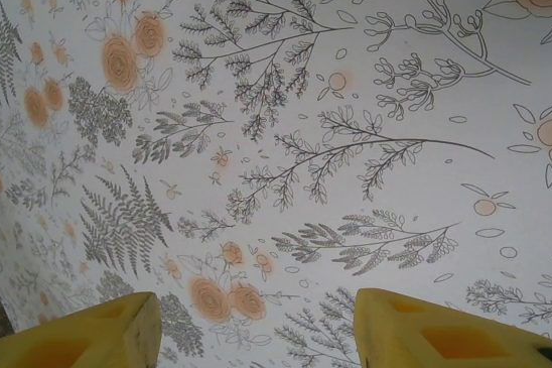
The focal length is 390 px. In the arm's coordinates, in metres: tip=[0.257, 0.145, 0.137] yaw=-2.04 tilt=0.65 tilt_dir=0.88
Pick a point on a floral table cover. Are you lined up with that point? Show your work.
Floral table cover: pixel (248, 118)
Spot straight below the gripper: (409, 166)
Gap right in the picture ~ -0.094 m
Gap up in the picture ~ 0.014 m
Picture right, in the arm's axes = (cos(yaw), sin(yaw)) = (cos(-2.04), sin(-2.04)) = (-0.452, -0.892)
Picture up, in the arm's axes = (-sin(yaw), cos(yaw)) = (0.892, -0.452)
Move = gap right * picture right + gap up * picture up = -0.094 * (-0.452, -0.892) + 0.014 * (0.892, -0.452) = (0.055, 0.078) m
Target = tip + move = (0.257, 0.145) + (0.055, 0.078) = (0.312, 0.223) m
Distance to move = sqrt(0.055**2 + 0.078**2) = 0.095 m
Lined up (within 0.02 m)? 0.095 >= 0.02, so no
